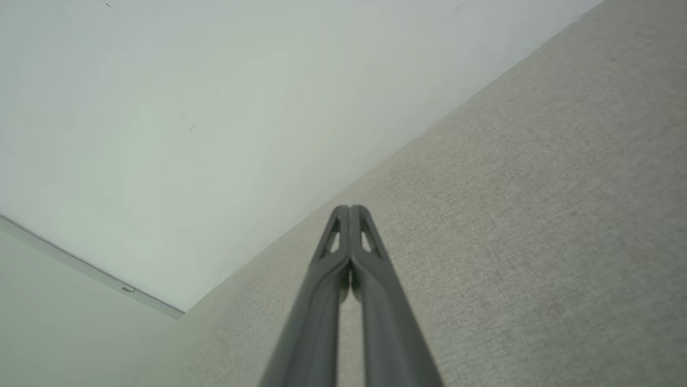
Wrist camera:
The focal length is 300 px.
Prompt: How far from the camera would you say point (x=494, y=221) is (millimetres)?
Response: 225

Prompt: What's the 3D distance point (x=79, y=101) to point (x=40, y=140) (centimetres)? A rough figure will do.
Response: 17

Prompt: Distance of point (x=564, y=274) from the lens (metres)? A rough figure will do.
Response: 0.17

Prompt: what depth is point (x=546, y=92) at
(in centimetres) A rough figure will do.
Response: 29

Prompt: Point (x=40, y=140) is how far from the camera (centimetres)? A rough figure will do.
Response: 66

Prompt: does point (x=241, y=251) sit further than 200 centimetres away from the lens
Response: no

